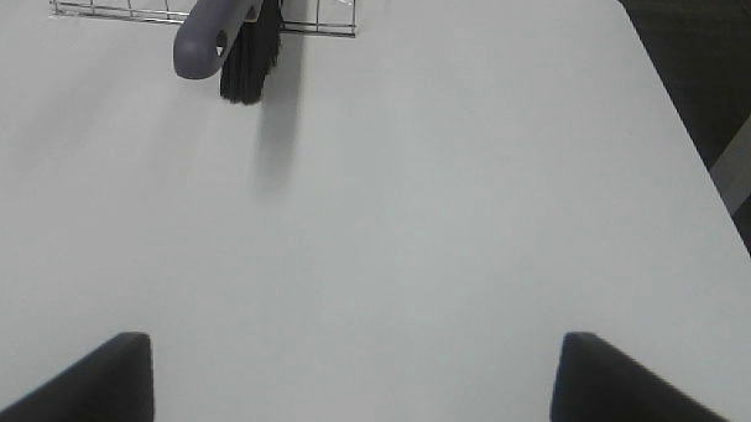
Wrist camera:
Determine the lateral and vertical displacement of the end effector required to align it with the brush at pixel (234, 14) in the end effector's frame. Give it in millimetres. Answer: Translate 72 mm to the left and 50 mm up.
